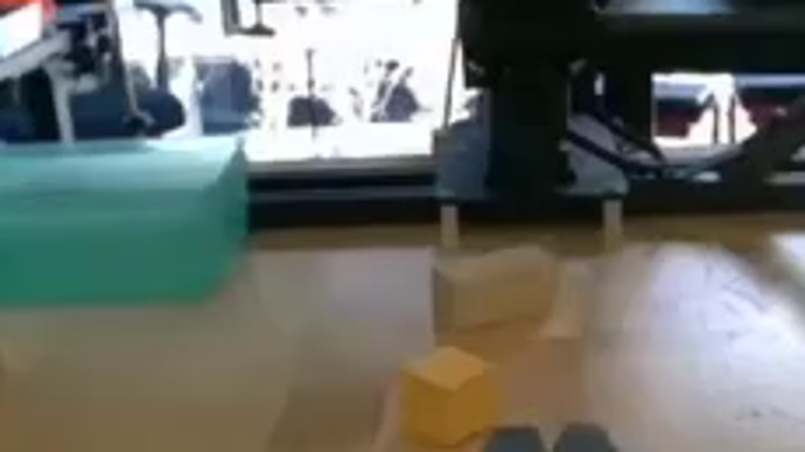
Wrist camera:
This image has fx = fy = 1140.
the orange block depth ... 48.0 centimeters
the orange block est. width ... 4.3 centimeters
